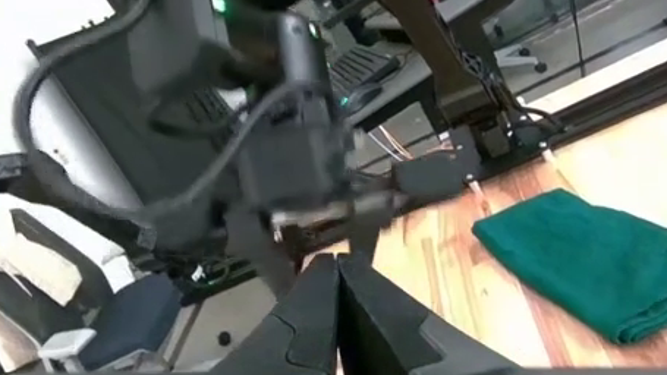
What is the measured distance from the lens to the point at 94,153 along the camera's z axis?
9.745 ft

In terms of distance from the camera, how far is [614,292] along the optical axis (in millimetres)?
448

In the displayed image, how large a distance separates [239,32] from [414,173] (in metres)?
0.127

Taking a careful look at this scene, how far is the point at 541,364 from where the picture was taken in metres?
0.438

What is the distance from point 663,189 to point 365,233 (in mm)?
426

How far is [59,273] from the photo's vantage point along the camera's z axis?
1.866 meters

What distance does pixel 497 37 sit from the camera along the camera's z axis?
3611 mm

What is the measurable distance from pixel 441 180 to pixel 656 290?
0.273 metres

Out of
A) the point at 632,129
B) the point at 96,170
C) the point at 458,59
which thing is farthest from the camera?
the point at 96,170

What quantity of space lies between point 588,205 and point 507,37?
3.413 meters

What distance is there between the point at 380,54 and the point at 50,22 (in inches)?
94.91

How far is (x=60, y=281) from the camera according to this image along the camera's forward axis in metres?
1.854

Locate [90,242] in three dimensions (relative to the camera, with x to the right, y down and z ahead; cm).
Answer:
(-114.5, 25.9, 214.1)

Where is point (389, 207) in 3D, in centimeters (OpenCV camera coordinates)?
(3.1, 1.1, 27.7)

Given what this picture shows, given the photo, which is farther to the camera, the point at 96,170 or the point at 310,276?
the point at 96,170

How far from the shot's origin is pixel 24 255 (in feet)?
5.740

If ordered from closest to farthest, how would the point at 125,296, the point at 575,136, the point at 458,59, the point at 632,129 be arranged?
the point at 458,59 → the point at 632,129 → the point at 575,136 → the point at 125,296

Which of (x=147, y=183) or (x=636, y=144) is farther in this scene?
(x=147, y=183)

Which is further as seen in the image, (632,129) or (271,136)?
(632,129)

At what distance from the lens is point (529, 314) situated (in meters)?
0.491

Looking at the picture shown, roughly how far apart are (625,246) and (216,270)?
694mm

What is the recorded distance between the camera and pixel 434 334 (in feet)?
0.223

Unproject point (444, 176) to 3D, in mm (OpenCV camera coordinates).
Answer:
(65, -6, 287)
